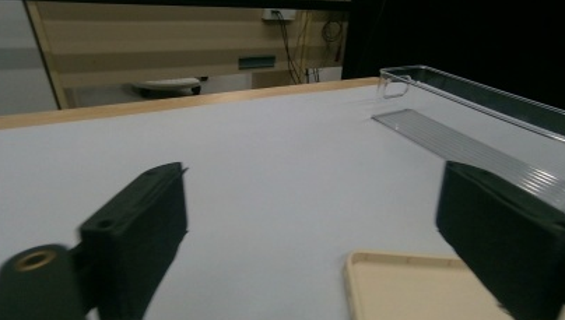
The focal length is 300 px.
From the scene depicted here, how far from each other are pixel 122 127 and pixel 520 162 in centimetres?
46.1

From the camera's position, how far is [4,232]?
22.0 cm

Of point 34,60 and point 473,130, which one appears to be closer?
point 473,130

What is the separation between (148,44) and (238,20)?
426 mm

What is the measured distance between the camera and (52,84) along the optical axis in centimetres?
119.8

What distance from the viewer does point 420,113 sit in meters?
0.41

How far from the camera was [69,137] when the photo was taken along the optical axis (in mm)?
342

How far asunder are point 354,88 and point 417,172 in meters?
0.29

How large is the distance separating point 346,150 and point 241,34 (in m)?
1.30

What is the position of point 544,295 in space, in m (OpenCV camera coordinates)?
(0.054, 0.028, 0.063)

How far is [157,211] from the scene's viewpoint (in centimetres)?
7.6

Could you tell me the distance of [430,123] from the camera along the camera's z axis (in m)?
0.41

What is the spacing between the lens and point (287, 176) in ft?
1.02

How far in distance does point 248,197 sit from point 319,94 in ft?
1.04

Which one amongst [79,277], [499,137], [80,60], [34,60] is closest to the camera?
[79,277]

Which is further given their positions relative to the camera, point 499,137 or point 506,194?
point 499,137

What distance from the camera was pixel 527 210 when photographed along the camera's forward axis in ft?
0.22

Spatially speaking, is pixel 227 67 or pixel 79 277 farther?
pixel 227 67

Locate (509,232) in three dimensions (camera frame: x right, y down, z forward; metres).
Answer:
(0.052, 0.017, 0.069)

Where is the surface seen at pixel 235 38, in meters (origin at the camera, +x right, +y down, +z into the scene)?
(-0.230, -0.597, 1.482)

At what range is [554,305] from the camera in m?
0.06

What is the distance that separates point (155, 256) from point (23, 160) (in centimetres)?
31.9

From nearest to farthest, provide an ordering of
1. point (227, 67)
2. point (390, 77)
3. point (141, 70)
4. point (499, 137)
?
point (499, 137)
point (390, 77)
point (141, 70)
point (227, 67)
